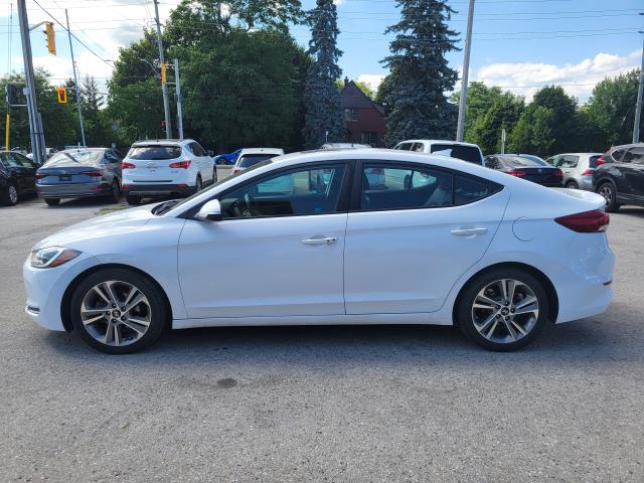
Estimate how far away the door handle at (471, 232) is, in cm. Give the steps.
Endpoints: (450, 233), (486, 231)
Actual span ~ 24.4 cm
Span in pixels = sqrt((486 - 450)**2 + (233 - 231)**2) = 36 px
Focal length ~ 480 px
Distance from the camera = focal length * actual span / span in pixels = 480 * 24.4 / 36 = 325.3 cm
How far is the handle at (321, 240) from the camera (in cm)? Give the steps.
Endpoints: (301, 241), (337, 241)
Actual span ~ 23.8 cm
Span in pixels = 337 - 301 = 36 px
Distance from the camera = focal length * actual span / span in pixels = 480 * 23.8 / 36 = 317.3 cm
